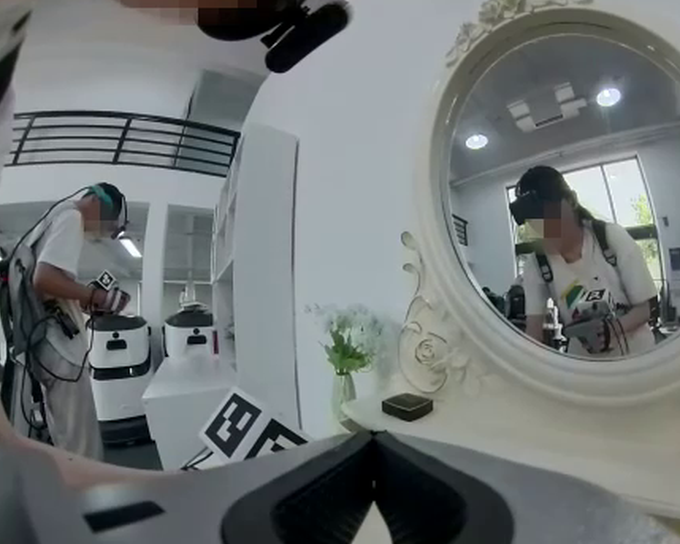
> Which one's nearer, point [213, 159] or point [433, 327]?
Point [433, 327]
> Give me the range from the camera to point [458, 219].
38.9 centimeters
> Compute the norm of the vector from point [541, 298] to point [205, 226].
331.2 centimeters
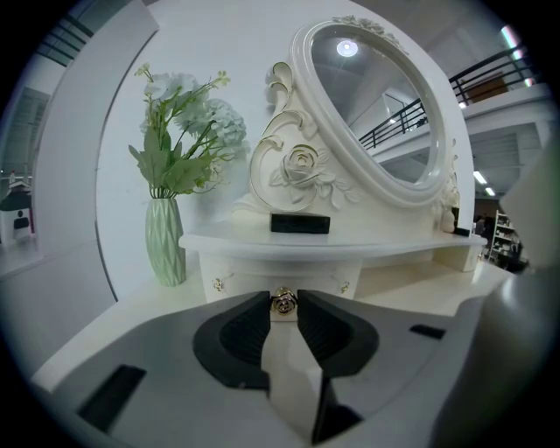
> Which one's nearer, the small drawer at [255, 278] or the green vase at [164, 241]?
The small drawer
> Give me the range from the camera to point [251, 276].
11.3 centimeters
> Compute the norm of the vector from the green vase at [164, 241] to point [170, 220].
2.9 centimeters
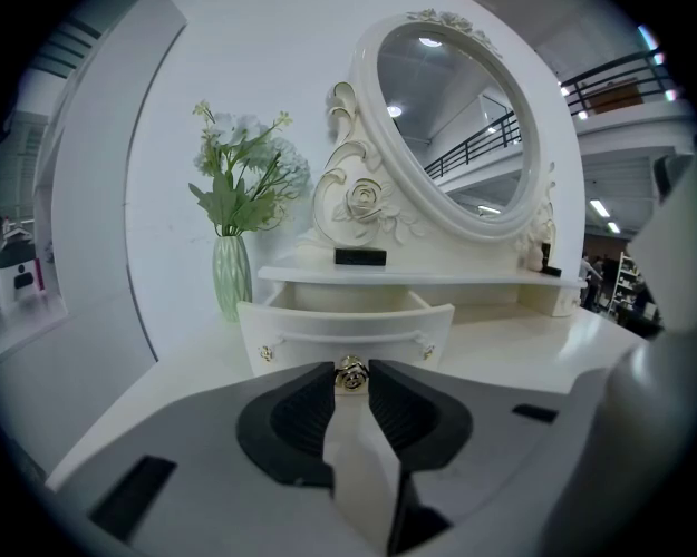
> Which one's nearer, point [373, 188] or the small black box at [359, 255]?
The small black box at [359, 255]
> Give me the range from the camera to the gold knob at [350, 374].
9.9 centimeters
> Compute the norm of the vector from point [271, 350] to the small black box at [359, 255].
13.7 centimeters
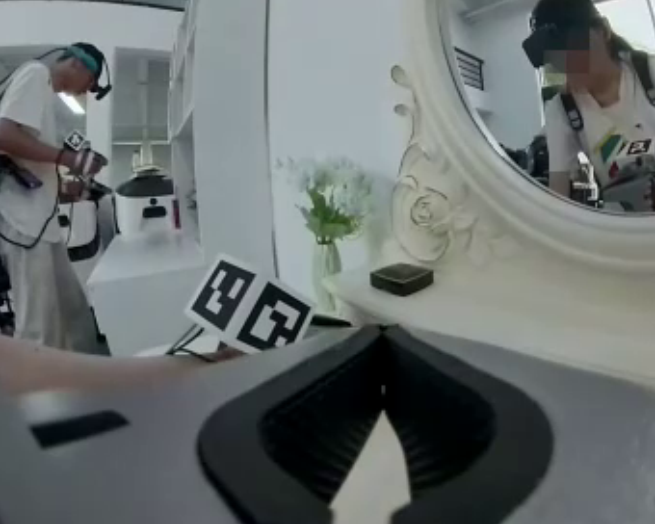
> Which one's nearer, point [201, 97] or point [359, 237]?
Point [359, 237]
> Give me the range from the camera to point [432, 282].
38.0 centimeters
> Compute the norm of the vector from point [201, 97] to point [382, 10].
65.7 centimeters
